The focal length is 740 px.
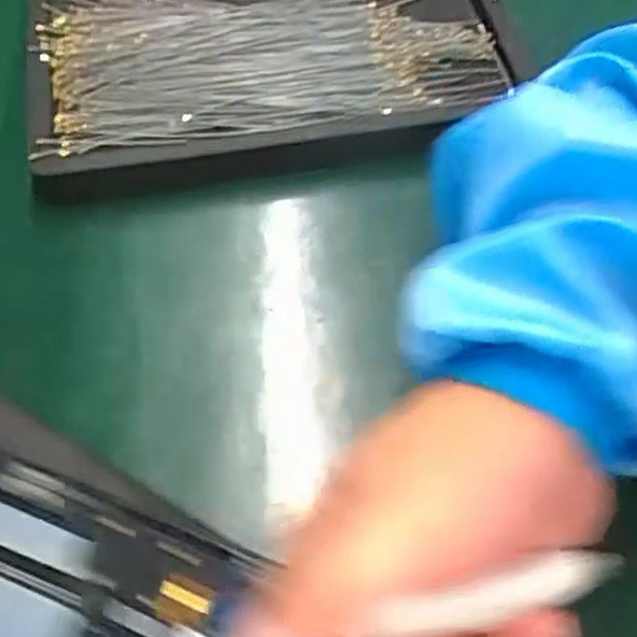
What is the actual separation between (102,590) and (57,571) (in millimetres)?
17

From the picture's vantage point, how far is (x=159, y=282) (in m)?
0.33

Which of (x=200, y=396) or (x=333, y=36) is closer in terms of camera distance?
(x=200, y=396)

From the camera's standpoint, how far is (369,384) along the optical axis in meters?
0.31

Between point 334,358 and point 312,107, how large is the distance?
12.7 centimetres

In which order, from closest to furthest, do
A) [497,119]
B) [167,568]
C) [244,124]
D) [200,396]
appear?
[167,568]
[497,119]
[200,396]
[244,124]

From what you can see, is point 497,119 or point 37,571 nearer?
point 37,571

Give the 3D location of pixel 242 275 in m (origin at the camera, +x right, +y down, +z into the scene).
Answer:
(-0.034, -0.019, 0.333)

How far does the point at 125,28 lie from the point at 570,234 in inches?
10.58

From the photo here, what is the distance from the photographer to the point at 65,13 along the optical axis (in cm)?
38.3

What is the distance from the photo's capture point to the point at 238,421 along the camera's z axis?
300mm

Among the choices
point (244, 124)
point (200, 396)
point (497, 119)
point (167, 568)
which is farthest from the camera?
point (244, 124)

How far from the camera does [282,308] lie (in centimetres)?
32.4

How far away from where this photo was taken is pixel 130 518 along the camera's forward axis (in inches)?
8.55

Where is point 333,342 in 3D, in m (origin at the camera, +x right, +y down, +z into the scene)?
(0.006, 0.010, 0.318)

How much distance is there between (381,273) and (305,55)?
124mm

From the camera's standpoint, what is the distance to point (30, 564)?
0.22m

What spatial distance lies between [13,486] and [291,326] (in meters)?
0.14

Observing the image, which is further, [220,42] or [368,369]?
[220,42]

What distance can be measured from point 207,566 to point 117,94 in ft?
0.81

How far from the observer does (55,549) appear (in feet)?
0.71

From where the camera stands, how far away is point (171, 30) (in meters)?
0.38

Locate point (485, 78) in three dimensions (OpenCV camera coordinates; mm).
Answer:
(84, -121, 372)
